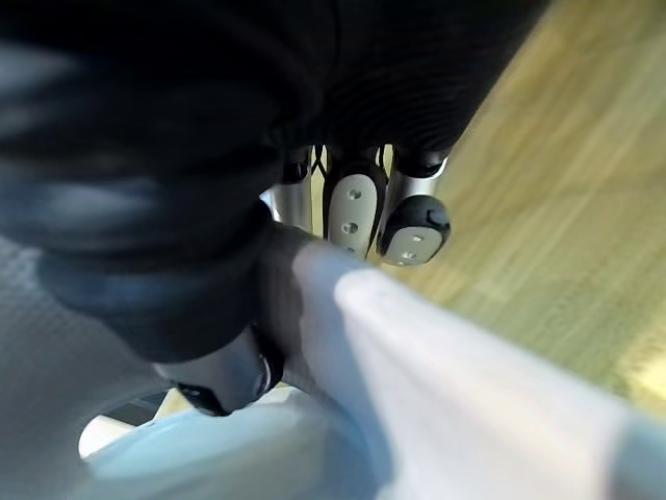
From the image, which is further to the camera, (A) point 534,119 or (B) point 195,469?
(A) point 534,119

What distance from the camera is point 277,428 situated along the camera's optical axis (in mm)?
80

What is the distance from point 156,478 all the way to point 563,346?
178mm

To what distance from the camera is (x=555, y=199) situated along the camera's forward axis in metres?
0.15

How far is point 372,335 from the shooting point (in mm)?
64

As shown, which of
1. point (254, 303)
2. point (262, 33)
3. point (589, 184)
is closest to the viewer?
point (262, 33)

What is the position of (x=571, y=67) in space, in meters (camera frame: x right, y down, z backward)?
(0.109, -0.086, -0.135)

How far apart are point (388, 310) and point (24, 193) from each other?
0.06 m

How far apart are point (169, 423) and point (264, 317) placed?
0.133 ft

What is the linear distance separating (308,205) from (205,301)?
6.2 cm

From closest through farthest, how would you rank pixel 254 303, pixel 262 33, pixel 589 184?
pixel 262 33, pixel 254 303, pixel 589 184

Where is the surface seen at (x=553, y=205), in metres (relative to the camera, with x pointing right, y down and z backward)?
(0.107, -0.027, -0.146)

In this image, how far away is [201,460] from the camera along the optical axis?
0.07m

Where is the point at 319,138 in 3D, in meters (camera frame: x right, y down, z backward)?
(-0.001, -0.030, -0.076)

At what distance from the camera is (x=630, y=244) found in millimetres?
134

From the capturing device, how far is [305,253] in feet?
0.23

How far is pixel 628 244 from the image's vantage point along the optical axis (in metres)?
0.13

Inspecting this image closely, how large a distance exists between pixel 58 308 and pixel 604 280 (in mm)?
193

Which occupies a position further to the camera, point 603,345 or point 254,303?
point 603,345

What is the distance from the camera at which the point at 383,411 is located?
0.07m

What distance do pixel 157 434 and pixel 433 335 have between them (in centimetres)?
7.3

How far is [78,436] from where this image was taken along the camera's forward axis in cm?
6.1

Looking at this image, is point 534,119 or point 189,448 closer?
point 189,448
